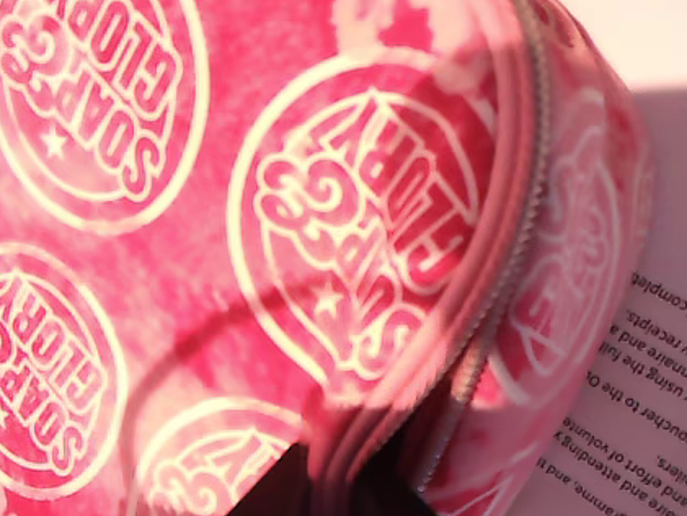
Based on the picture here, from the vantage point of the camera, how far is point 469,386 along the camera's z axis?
110mm

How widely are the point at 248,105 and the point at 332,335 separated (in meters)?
0.043

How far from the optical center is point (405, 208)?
0.114 meters

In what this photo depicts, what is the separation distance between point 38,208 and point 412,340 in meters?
0.090

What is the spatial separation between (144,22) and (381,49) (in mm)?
50

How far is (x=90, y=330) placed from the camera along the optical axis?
0.147 metres

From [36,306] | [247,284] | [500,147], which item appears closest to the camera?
[500,147]

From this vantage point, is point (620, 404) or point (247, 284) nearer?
point (247, 284)

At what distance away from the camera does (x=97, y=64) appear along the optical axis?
0.148 meters

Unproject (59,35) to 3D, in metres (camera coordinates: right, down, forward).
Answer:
(-0.058, -0.045, 0.152)

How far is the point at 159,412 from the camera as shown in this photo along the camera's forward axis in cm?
13.7

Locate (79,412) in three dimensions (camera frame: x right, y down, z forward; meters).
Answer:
(-0.054, 0.031, 0.147)

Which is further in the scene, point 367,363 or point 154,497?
point 154,497

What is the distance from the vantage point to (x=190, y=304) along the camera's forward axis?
135mm

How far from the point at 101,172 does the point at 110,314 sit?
0.093 feet

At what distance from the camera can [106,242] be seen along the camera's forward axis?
14.6cm

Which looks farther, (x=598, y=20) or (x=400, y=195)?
(x=598, y=20)

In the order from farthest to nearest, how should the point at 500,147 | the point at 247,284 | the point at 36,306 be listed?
the point at 36,306, the point at 247,284, the point at 500,147

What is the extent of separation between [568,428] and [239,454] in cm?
9.1

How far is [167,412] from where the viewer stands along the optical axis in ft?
0.447

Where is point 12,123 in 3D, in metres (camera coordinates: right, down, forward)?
(-0.070, -0.029, 0.158)

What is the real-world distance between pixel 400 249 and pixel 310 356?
0.024 m

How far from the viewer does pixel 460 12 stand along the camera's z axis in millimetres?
113
